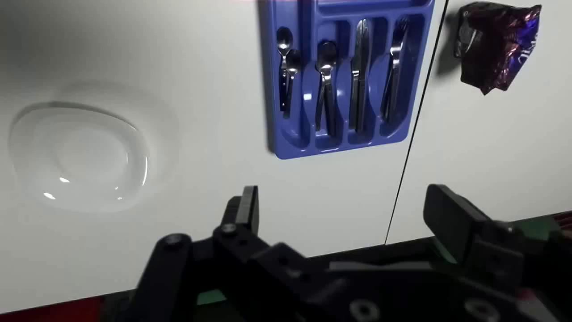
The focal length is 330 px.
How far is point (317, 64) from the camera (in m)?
0.536
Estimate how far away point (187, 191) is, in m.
0.659
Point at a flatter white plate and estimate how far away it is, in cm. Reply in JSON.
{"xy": [78, 149], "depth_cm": 56.0}
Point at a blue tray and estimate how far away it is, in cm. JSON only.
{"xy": [320, 20], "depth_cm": 47.7}
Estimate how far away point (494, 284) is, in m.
0.085
